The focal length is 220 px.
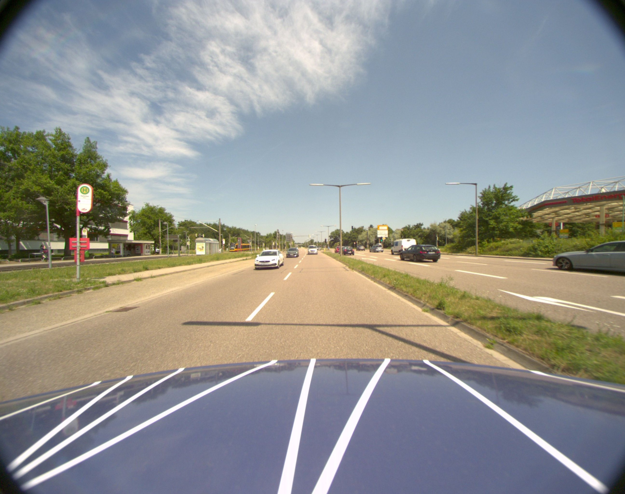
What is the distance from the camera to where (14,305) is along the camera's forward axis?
6113 millimetres

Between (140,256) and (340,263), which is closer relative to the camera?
(340,263)

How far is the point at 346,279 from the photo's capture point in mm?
11071

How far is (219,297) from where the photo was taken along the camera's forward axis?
7.90 meters

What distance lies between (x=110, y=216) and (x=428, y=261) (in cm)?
3925

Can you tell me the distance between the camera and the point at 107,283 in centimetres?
996

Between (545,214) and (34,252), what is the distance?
238 feet

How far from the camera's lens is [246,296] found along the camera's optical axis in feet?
25.7

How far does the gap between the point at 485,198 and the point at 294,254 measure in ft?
92.9

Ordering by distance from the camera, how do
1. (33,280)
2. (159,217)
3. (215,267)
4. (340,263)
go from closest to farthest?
(33,280), (215,267), (340,263), (159,217)

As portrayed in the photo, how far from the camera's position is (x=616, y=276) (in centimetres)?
953

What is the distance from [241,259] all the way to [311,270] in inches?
628

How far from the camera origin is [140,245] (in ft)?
125

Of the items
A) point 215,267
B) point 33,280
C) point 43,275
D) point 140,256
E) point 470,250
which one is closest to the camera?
point 33,280

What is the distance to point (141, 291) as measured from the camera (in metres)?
9.11

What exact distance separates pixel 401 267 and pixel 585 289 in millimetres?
8841

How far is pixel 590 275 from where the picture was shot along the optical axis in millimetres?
9875

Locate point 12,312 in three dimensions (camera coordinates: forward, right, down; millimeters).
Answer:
(5837, -8002, 1688)

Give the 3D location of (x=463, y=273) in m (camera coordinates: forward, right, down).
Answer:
(11.74, 8.02, 1.26)

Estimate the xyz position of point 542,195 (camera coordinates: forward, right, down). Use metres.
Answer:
(27.75, 28.89, -6.87)

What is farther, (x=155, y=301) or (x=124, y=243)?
(x=124, y=243)

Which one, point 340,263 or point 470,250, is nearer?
point 340,263

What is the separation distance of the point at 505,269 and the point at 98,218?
43.5 meters
